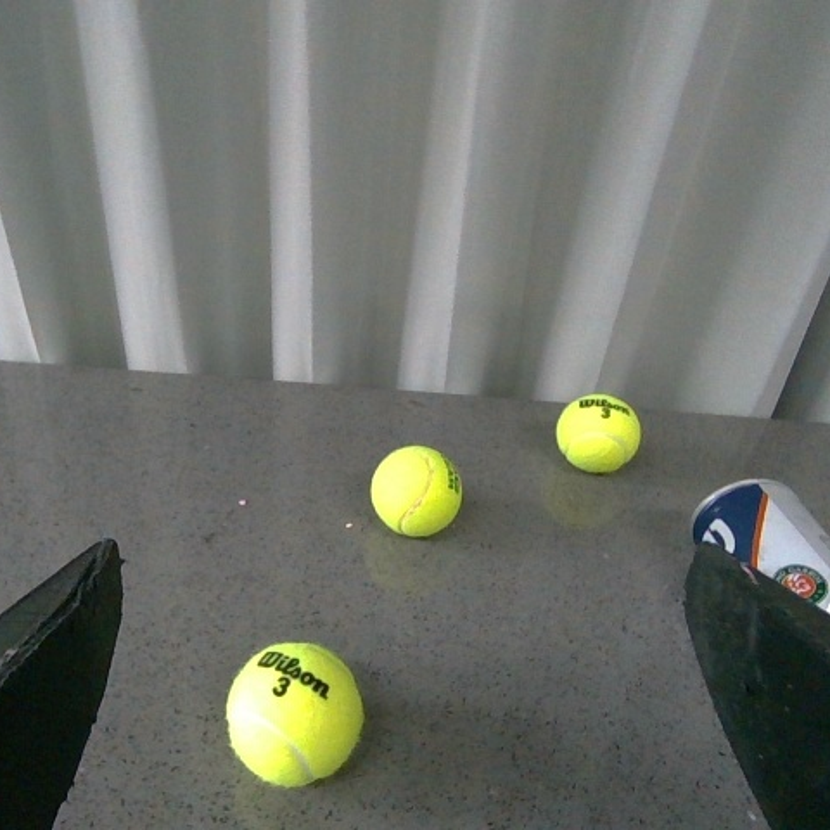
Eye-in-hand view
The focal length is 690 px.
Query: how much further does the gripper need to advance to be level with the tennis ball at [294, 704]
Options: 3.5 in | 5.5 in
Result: 5.5 in
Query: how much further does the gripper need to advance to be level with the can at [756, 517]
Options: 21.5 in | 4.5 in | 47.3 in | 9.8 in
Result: 9.8 in
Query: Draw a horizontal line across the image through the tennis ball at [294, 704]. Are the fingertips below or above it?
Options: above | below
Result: above
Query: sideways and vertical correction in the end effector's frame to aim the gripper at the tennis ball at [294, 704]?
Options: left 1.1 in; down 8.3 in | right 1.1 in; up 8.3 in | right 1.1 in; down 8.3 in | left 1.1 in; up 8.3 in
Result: left 1.1 in; down 8.3 in
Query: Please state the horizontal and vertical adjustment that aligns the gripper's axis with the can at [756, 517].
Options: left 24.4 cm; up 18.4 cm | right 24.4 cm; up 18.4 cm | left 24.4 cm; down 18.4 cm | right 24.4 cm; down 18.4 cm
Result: right 24.4 cm; down 18.4 cm
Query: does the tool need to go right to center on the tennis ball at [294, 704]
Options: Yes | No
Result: No
